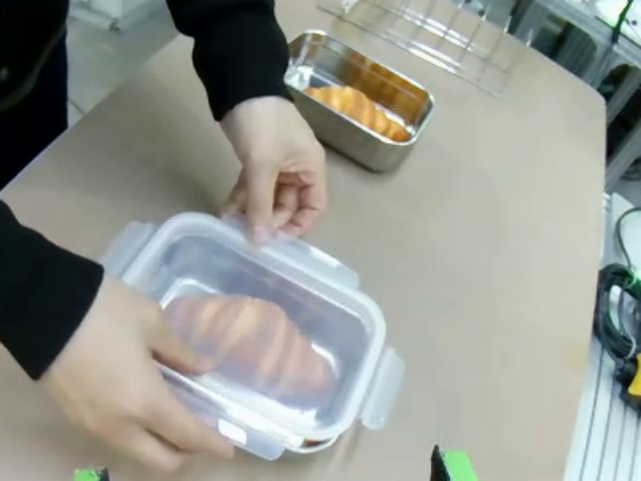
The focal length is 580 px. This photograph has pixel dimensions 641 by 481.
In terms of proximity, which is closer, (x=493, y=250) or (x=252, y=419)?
(x=252, y=419)

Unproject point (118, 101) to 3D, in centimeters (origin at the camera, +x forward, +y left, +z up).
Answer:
(59.9, 21.8, 15.7)

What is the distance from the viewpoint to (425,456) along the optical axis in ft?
1.51

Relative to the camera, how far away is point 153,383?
12.66 inches

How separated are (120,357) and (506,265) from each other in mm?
451

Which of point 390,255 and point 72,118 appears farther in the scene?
point 72,118

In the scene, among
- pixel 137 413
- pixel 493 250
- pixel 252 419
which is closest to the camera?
pixel 137 413

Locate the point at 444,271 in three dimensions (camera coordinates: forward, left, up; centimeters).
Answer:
(58.9, -12.9, -3.0)

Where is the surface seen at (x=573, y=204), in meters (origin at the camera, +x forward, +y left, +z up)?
(0.735, -0.343, 0.054)

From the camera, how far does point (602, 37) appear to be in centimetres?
147.3

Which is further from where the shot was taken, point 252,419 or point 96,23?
point 96,23

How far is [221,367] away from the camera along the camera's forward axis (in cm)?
40.8

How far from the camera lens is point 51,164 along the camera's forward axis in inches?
20.59

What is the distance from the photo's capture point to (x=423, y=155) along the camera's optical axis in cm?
68.7

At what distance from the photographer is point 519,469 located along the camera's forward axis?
48.1cm

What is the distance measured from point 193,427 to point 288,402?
102mm

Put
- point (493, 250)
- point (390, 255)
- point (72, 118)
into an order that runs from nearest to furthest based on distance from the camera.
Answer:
point (390, 255) < point (493, 250) < point (72, 118)

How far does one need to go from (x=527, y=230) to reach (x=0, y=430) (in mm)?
595

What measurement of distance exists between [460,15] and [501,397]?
0.70 metres

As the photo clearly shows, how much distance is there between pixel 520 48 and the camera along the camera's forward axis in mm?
948

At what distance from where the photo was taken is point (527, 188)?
0.72 m

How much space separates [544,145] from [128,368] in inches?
26.82

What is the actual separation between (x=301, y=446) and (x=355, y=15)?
26.22 inches
